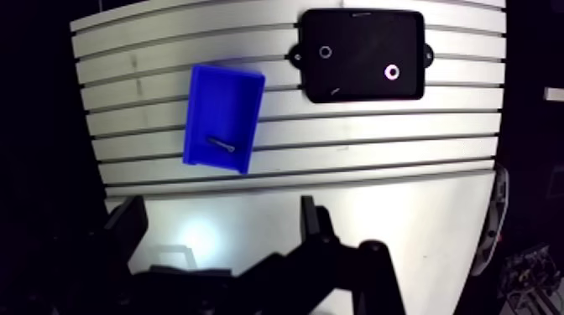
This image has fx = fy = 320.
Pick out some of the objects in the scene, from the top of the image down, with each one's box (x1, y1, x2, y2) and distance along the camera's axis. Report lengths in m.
metal ring: [319, 46, 332, 59]; 0.473 m
metal ring: [384, 64, 400, 80]; 0.488 m
blue plastic bin: [183, 65, 265, 174]; 0.511 m

